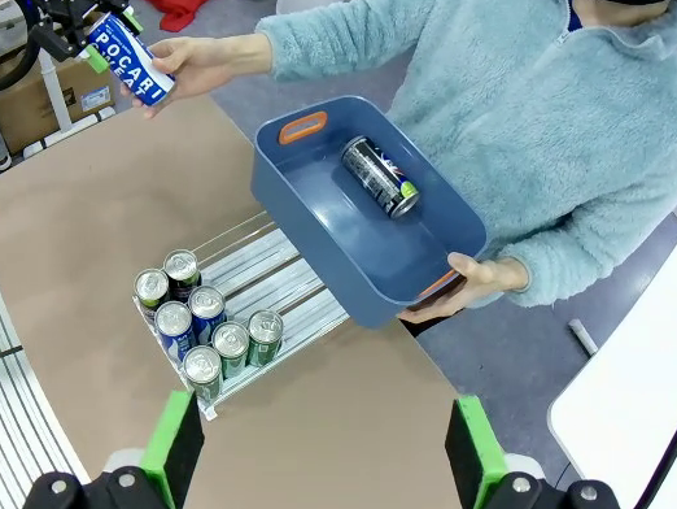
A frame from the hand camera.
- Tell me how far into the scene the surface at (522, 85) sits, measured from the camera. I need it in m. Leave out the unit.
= 0.58
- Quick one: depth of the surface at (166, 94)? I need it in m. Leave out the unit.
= 0.54
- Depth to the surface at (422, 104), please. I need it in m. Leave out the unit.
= 0.73
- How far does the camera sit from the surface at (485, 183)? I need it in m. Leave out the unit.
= 0.69
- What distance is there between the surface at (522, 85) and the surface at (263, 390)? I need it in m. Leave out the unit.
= 0.61
